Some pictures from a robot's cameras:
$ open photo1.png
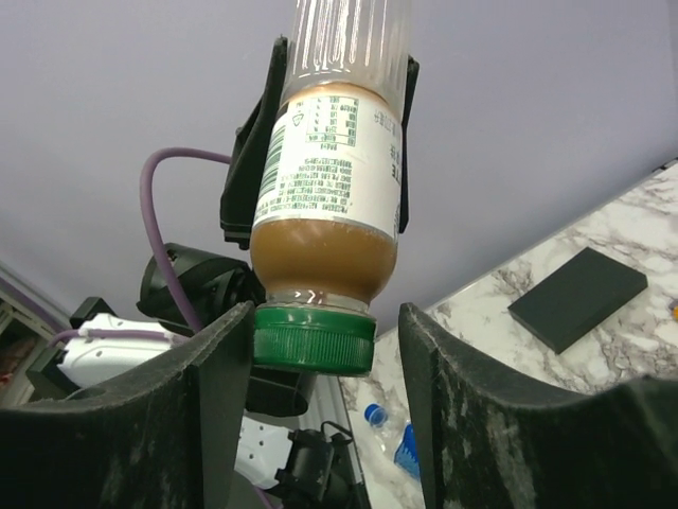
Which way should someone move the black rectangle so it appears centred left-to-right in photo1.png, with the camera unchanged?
left

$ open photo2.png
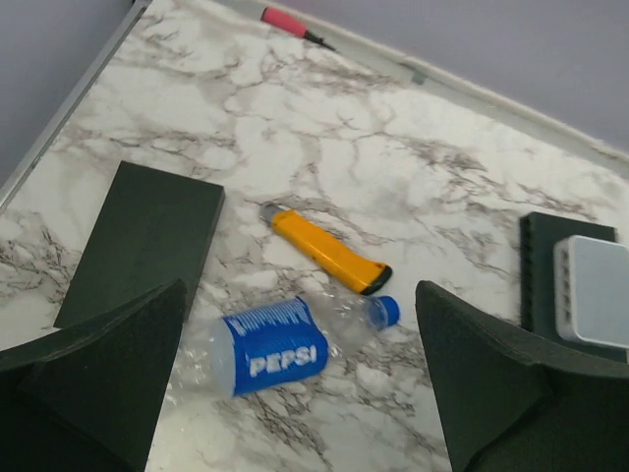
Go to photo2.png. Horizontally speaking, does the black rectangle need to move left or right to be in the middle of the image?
right

